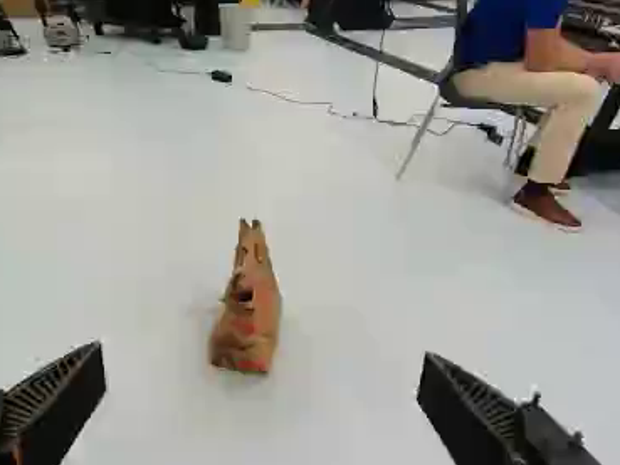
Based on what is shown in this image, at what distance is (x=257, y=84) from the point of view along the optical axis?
134.13 inches

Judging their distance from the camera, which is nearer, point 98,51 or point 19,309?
point 19,309

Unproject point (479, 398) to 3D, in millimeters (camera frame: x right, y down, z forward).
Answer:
(60, 59, 146)

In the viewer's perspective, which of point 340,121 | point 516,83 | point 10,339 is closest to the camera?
point 10,339

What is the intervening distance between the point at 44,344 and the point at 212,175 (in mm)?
1215

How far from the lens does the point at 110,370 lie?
109.3 cm

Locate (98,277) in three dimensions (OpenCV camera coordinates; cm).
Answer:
(-78.9, 16.6, 139.9)

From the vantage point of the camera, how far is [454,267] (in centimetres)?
165.5

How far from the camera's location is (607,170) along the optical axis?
8.309 feet

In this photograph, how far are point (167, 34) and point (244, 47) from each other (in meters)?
1.05

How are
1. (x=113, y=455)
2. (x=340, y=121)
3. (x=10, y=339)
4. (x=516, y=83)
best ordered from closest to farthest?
(x=113, y=455)
(x=10, y=339)
(x=516, y=83)
(x=340, y=121)

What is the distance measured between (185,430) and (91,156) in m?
1.78

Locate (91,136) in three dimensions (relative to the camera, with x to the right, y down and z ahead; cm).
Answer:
(-135.6, -59.8, 238.7)

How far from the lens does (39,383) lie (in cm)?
12.6

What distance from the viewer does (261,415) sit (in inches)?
40.85

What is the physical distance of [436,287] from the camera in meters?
1.54

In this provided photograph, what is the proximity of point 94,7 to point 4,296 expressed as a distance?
15.579ft

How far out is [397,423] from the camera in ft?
3.51

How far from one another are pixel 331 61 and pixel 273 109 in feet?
4.97

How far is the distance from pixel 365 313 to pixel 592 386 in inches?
26.81

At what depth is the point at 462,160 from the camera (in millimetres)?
2497

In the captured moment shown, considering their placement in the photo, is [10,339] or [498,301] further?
[498,301]
